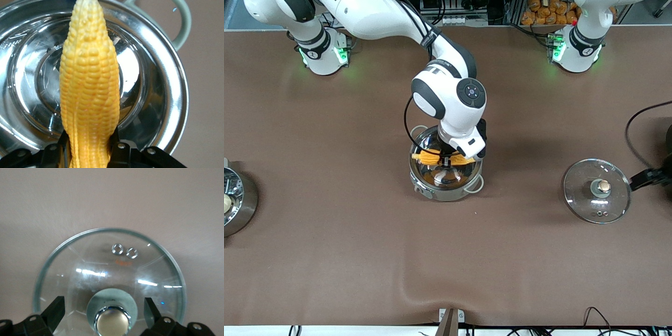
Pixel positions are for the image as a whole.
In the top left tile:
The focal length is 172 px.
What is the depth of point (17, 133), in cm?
22.0
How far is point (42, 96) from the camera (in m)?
0.254
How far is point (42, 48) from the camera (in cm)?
23.5
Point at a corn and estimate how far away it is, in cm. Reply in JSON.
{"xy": [89, 78], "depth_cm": 11.5}
